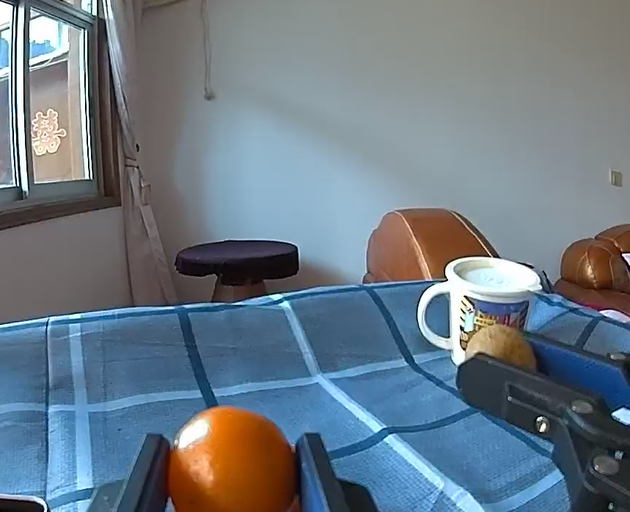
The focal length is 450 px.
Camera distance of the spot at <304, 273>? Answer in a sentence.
The spot at <304, 273> sits about 2.57 meters away.

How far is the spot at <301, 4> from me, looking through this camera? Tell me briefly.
Estimated at 2.30 meters.

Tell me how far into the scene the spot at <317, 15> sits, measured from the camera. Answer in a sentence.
I'd say 2.31 meters.

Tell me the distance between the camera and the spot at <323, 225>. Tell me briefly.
2.52 meters from the camera.

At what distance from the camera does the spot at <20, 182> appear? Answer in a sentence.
The camera is 1.52 meters from the spot at <20, 182>.

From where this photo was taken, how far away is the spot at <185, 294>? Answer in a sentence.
The spot at <185, 294> sits about 2.41 meters away.

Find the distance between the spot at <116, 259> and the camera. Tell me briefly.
Roughly 2.18 meters from the viewpoint.

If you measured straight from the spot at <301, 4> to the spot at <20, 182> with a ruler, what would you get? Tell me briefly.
Around 1.78 meters.

